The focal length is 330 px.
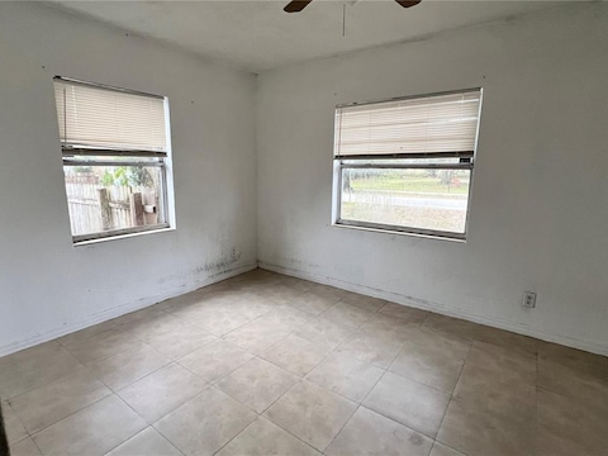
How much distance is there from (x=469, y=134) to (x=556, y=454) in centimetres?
223

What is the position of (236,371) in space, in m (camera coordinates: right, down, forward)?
(-0.46, 0.97, 2.22)

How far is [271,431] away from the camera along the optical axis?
68.8 inches

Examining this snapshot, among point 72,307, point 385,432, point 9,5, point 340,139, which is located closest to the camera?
point 385,432

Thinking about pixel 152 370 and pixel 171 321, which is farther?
pixel 171 321

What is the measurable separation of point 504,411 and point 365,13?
2.77 metres

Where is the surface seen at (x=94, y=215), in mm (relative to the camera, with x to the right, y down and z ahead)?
(-1790, -101, 2761)

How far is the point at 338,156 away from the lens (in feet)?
11.5

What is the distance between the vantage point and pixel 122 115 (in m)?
2.81

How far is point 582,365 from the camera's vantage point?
2.39 metres

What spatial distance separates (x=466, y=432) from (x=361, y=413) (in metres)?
0.55

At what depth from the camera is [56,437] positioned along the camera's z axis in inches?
65.0

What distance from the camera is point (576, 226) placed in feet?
8.16

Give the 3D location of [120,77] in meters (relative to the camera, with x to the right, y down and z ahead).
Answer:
(-1.54, -1.26, 2.73)

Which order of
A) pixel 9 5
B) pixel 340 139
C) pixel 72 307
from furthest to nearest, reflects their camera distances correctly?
pixel 340 139
pixel 72 307
pixel 9 5

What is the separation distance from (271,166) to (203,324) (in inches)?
79.6

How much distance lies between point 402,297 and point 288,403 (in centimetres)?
177

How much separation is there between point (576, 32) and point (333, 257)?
8.74 feet

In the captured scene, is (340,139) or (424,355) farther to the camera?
(340,139)

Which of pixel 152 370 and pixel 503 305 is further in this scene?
pixel 503 305

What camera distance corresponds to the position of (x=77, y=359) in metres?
2.29

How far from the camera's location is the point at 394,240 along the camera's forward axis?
3300 mm

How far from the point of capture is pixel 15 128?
220 centimetres
